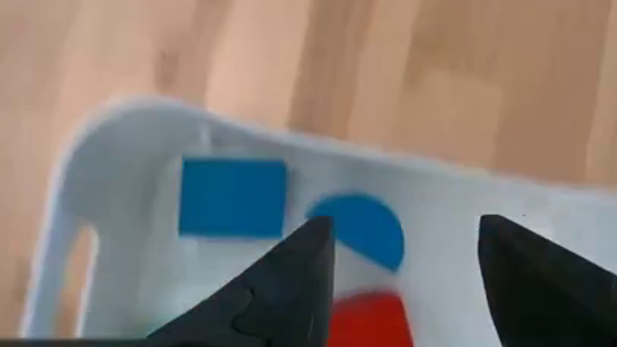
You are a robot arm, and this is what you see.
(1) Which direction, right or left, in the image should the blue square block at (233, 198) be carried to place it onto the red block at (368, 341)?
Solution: Right.
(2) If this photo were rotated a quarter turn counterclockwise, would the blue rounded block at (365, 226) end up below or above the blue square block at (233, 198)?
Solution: Above.
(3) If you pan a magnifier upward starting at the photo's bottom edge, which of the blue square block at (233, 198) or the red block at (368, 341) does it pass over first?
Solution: The red block.
